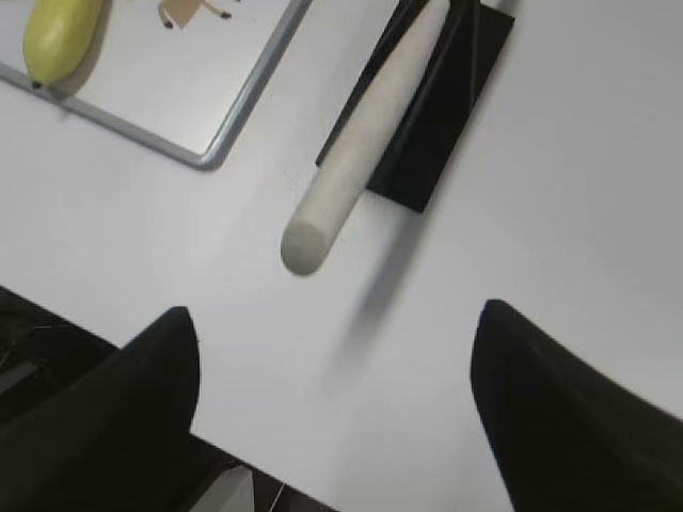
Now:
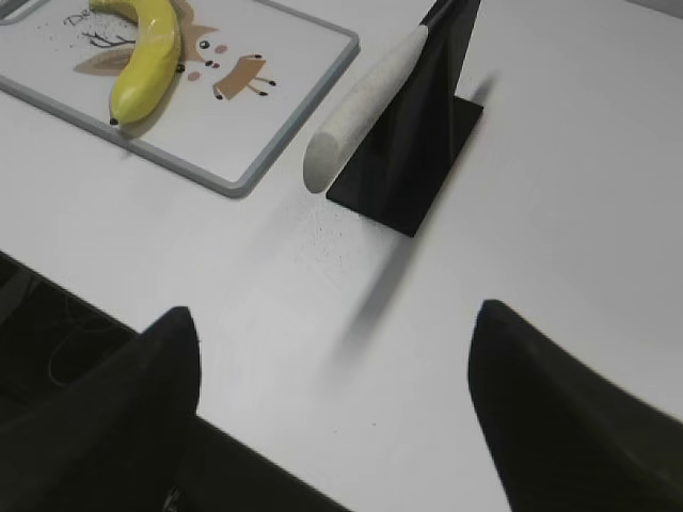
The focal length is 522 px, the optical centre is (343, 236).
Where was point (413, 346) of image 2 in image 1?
[422, 348]
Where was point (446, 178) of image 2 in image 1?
[462, 126]
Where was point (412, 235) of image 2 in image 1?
[421, 210]
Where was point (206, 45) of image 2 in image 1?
out of view
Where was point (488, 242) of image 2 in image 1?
[509, 214]
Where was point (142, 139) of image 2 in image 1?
[78, 96]
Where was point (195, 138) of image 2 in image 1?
[145, 88]
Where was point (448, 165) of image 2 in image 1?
[465, 110]
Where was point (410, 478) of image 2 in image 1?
[419, 489]
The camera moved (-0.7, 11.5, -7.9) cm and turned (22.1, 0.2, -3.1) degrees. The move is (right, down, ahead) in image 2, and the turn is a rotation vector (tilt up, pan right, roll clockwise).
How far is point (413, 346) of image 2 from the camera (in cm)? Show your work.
Match in image 1: (422, 348)
Lens distortion: small
Corrected for the turn = (422, 348) rotated by (-22.1, -0.2, 3.1) degrees = (421, 596)
Shift in y = 596 − 346 = 250 px
Pixels from centre = 596 − 236 = 360 px
Depth = (focal length × move down − pixels from centre × move ahead) ÷ shift = (522 × 11.5 − 360 × (-7.9)) ÷ 250 = (6003 − (-2844)) ÷ 250 = 8847 ÷ 250 = 35.4 cm
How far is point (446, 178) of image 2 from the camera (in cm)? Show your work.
Match in image 1: (462, 126)
Lens distortion: small
Corrected for the turn = (462, 126) rotated by (-22.1, -0.2, 3.1) degrees = (460, 336)
Shift in y = 336 − 178 = 158 px
Pixels from centre = 336 − 236 = 100 px
Depth = (focal length × move down − pixels from centre × move ahead) ÷ shift = (522 × 11.5 − 100 × (-7.9)) ÷ 158 = (6003 − (-790)) ÷ 158 = 6793 ÷ 158 = 43.0 cm
